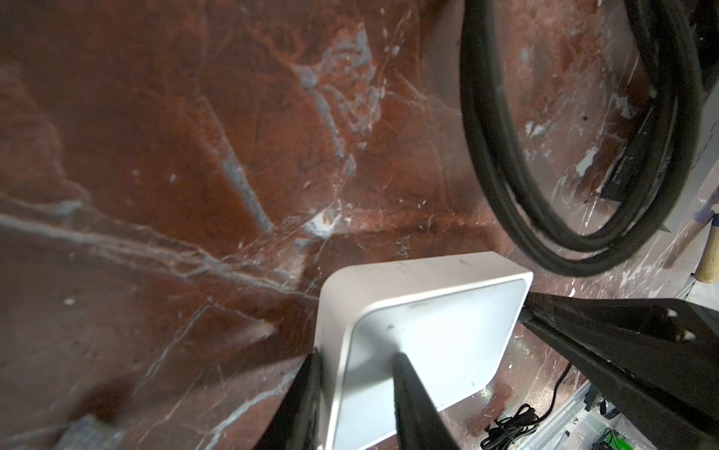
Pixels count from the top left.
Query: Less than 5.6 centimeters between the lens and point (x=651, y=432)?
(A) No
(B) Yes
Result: (A)
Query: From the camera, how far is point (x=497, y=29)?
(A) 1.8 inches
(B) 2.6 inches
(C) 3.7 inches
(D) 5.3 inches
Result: (C)
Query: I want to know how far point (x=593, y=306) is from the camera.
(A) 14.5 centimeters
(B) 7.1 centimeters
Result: (A)
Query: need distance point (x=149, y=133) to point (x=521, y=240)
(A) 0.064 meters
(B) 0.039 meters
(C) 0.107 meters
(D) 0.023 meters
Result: (C)
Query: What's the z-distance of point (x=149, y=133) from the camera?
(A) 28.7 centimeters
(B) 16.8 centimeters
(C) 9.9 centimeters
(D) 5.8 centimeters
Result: (D)
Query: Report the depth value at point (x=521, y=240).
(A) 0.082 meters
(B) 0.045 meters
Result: (A)
